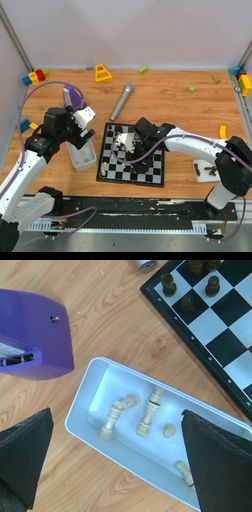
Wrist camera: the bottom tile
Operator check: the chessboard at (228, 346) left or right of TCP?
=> Right.
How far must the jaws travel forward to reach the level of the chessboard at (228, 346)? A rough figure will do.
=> 5 inches.
